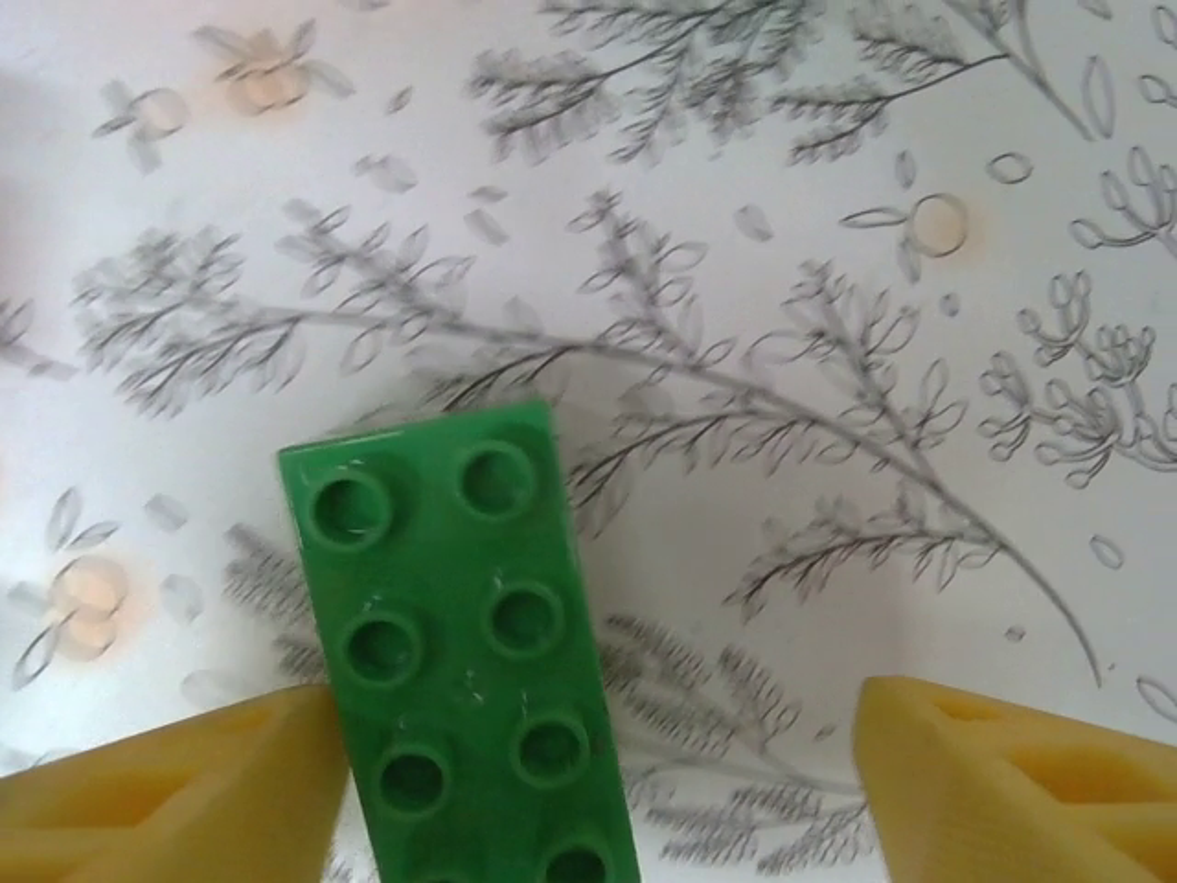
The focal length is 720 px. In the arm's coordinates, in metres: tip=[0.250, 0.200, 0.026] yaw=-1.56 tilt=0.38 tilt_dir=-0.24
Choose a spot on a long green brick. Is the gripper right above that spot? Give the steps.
Long green brick: at (469, 653)
Spot straight below the gripper: (603, 714)
Gap right in the image ~ -0.016 m
Gap up in the image ~ 0.011 m
Image right, in the arm's axes = (cos(yaw), sin(yaw)) = (cos(-1.56), sin(-1.56)) = (0.011, -1.000)
Image up, in the arm's axes = (-sin(yaw), cos(yaw)) = (1.000, 0.011)
Move = gap right * image right + gap up * image up = -0.016 * (0.011, -1.000) + 0.011 * (1.000, 0.011) = (0.011, 0.016) m
Target = tip + move = (0.250, 0.200) + (0.011, 0.016) = (0.261, 0.216) m
Distance to move = sqrt(0.011**2 + 0.016**2) = 0.019 m
Lined up (within 0.02 m)? 0.019 < 0.02, so yes
